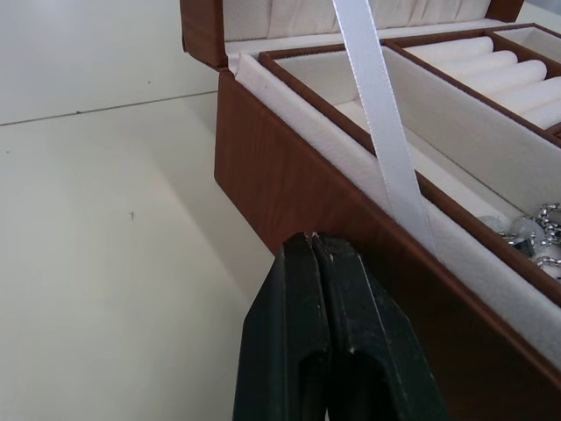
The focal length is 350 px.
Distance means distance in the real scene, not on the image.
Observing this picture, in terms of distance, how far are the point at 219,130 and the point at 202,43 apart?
0.031 meters

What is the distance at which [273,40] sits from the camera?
142 millimetres

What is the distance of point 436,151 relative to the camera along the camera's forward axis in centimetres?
14.1

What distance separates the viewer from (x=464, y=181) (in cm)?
13.1

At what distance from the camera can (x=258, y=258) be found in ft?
0.426

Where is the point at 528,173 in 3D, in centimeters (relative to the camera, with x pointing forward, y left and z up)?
(11.5, -8.2, 1.1)

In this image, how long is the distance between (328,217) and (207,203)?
6.5 cm

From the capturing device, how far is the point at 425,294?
7.7 cm

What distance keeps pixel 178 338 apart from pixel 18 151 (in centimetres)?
11.3

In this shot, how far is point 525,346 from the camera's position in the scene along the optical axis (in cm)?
6.4

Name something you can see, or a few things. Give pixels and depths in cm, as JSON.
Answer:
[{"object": "white ribbon", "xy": [377, 105], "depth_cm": 7.6}]

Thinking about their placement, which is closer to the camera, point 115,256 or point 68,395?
point 68,395

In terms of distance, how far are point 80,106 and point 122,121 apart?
25 millimetres

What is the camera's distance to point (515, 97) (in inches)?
5.36

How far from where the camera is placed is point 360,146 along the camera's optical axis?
0.087 metres

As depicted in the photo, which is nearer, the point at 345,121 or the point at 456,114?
the point at 345,121

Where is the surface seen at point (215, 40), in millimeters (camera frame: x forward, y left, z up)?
(120, 23, 57)

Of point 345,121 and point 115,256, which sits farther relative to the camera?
point 115,256
